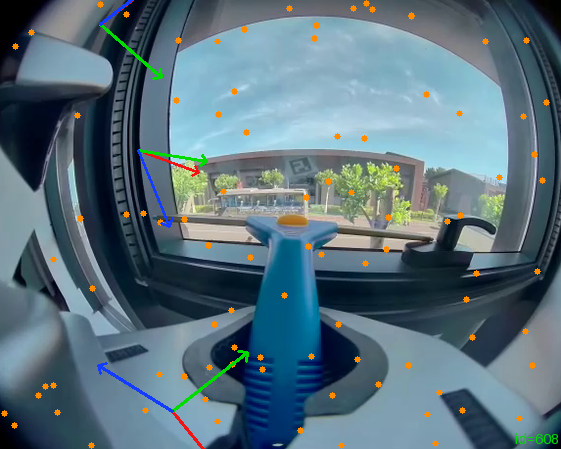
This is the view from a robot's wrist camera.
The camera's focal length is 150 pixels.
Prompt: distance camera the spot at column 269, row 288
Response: It's about 8.2 centimeters away.

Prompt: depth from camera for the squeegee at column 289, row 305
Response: The depth is 7.4 centimeters.

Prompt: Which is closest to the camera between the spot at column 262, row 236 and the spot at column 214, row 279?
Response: The spot at column 262, row 236 is nearer the lens.

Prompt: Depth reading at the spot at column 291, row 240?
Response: 10.0 centimeters from the camera.

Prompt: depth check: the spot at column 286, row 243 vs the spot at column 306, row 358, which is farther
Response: Looks like the spot at column 286, row 243.

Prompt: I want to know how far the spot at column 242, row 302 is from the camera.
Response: Around 16.8 centimeters.

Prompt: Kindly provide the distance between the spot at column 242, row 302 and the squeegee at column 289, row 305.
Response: Roughly 12.0 centimeters.

